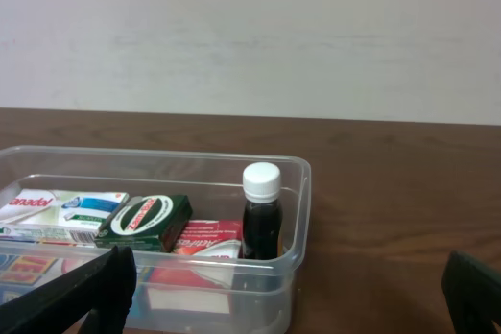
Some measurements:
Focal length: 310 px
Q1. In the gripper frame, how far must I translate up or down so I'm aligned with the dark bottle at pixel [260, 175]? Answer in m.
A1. down by 0.038

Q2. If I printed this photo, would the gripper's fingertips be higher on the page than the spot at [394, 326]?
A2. Yep

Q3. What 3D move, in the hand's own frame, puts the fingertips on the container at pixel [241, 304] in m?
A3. left by 0.035, then down by 0.117, then forward by 0.088

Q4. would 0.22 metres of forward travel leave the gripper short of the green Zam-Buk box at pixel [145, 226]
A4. Nope

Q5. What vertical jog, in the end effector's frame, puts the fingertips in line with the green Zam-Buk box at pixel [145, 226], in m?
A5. down by 0.095

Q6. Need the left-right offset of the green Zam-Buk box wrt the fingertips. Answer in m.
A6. left by 0.126

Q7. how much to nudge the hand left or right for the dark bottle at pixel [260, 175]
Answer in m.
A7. left by 0.022

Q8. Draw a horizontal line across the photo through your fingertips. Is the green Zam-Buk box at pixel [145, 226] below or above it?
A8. Above

